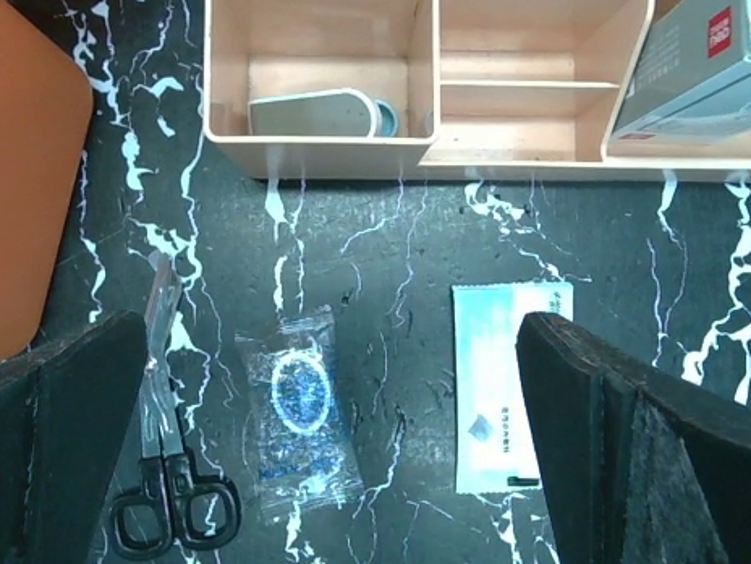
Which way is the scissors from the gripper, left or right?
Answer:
left
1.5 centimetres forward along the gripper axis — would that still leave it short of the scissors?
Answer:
yes
